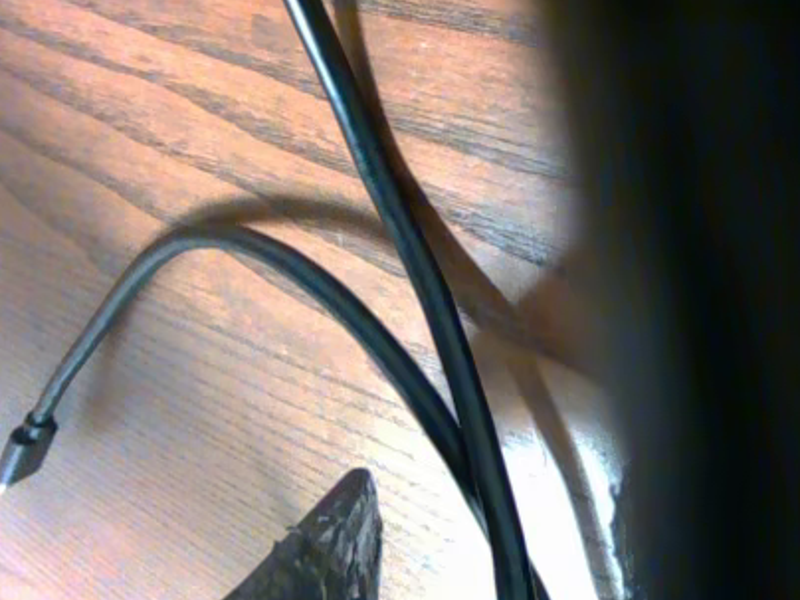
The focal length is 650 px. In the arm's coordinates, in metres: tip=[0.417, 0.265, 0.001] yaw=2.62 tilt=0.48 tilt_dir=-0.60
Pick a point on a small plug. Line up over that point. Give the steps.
Small plug: pixel (26, 446)
Where the gripper would land: (505, 530)
Offset right in the image ≈ -0.172 m
Offset up in the image ≈ -0.049 m (as if seen from straight overhead; perspective puts the point's pixel above the landing spot)
Image right, in the arm's axes = (cos(yaw), sin(yaw)) = (cos(2.62), sin(2.62)) = (-0.867, 0.498)
Image up, in the arm's axes = (-sin(yaw), cos(yaw)) = (-0.498, -0.867)
Move = offset right × image right + offset up × image up = -0.172 × (-0.867, 0.498) + (-0.049) × (-0.498, -0.867) = (0.174, -0.043) m
New position = tip + move = (0.417, 0.265) + (0.174, -0.043) = (0.591, 0.222) m
Length of the move = √(0.174² + (-0.043)²) = 0.179 m
Lined up before moving (within 0.02 m)? 0.179 ≥ 0.02, so no
